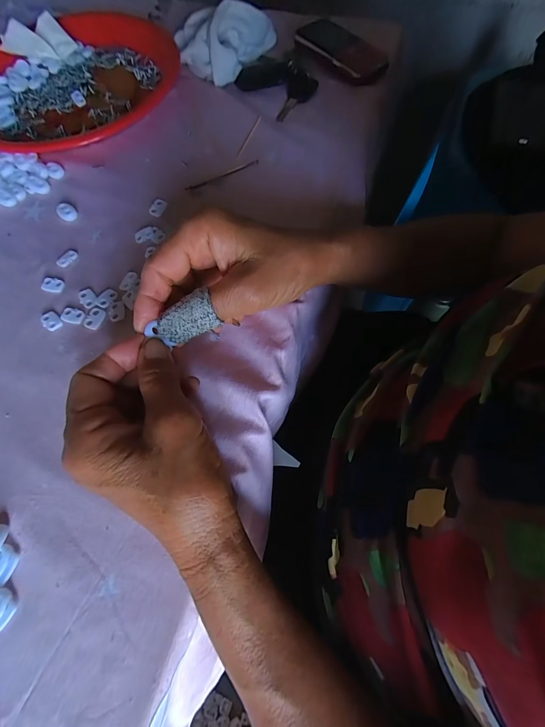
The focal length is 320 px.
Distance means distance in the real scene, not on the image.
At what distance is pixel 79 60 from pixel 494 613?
62.7cm

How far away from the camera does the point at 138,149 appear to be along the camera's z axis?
33.7cm

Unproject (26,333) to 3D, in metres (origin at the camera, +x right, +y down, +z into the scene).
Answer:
(-0.200, -0.025, 0.263)

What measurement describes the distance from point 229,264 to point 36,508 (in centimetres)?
20.1

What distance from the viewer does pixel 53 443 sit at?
22.9 centimetres

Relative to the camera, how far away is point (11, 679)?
182 mm

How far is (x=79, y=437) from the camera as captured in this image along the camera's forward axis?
16.0 centimetres

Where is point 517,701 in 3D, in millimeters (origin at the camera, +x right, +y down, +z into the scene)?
(87, 120, 117)

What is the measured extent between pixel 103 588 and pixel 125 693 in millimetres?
52

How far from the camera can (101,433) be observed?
16.3cm

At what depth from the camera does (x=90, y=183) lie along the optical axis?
320 millimetres

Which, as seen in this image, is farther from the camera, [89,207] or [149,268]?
[89,207]

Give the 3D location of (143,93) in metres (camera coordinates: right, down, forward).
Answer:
(-0.154, -0.325, 0.381)

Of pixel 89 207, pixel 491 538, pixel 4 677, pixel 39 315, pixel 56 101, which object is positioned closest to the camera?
pixel 491 538

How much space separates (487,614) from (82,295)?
32.4cm

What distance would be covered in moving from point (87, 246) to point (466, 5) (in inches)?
29.30

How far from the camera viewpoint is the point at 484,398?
159 millimetres

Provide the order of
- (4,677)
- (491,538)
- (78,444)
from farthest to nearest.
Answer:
(4,677) > (78,444) > (491,538)

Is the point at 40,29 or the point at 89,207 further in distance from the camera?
the point at 40,29

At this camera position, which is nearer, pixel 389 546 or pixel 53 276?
pixel 389 546

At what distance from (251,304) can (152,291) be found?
0.203ft

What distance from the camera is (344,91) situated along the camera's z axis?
35.7cm

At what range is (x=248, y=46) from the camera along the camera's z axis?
1.234ft
